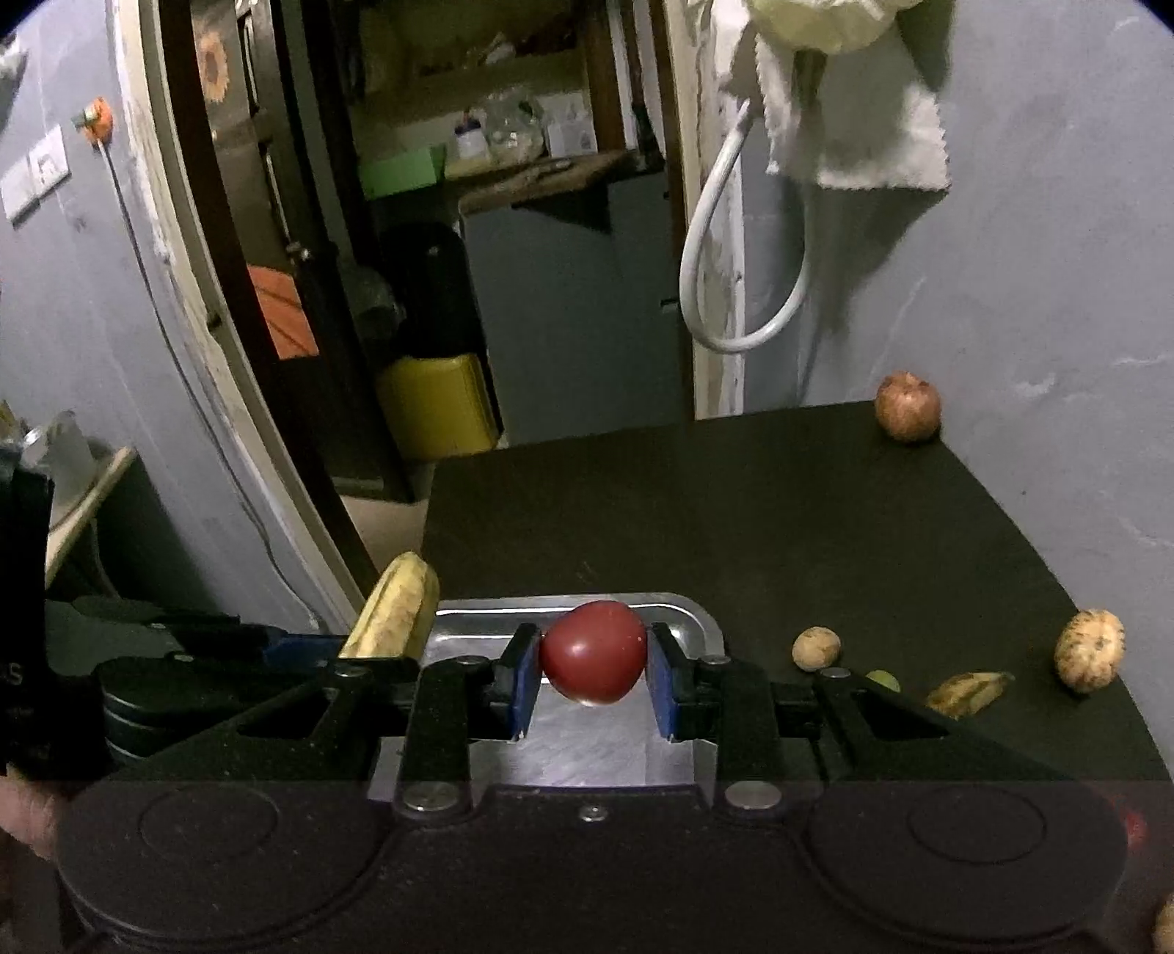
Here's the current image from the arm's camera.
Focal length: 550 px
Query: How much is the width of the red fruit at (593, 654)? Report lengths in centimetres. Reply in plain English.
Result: From the image, the width of the red fruit at (593, 654) is estimated at 3.0 centimetres.
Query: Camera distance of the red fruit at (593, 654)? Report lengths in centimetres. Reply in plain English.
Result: The red fruit at (593, 654) is at a depth of 13.9 centimetres.
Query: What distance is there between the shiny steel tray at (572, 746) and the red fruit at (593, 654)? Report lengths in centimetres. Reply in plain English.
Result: Between the shiny steel tray at (572, 746) and the red fruit at (593, 654), the distance is 17.6 centimetres.
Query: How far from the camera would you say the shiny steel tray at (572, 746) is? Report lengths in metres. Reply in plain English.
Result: The shiny steel tray at (572, 746) sits 0.287 metres from the camera.
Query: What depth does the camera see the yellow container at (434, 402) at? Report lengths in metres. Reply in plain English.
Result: The depth of the yellow container at (434, 402) is 1.669 metres.
